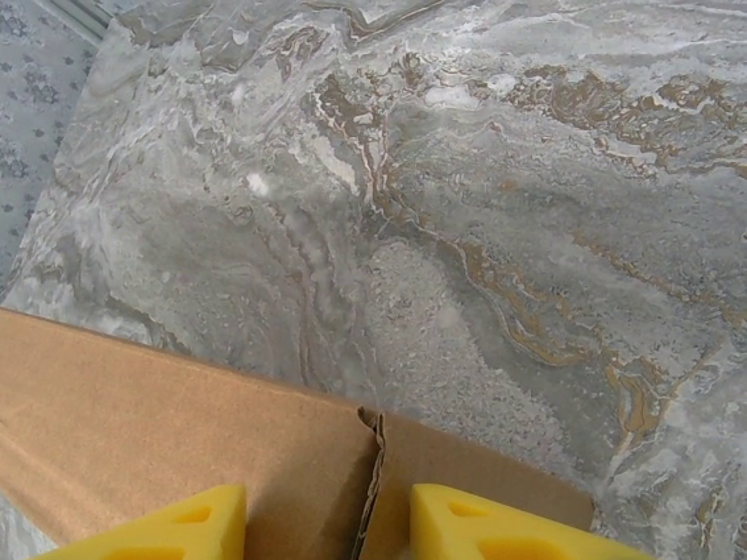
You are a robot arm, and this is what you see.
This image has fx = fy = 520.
Question: How deep is the cardboard at pixel [95, 428] relative to the fingertips, in the gripper's pointing direction?
(A) 1.7 centimetres
(B) 6.3 centimetres
(C) 2.7 centimetres
(D) 4.1 centimetres
Answer: D

Question: which way to nudge the arm for the cardboard at pixel [95, 428], left or right
(A) right
(B) left
Answer: B

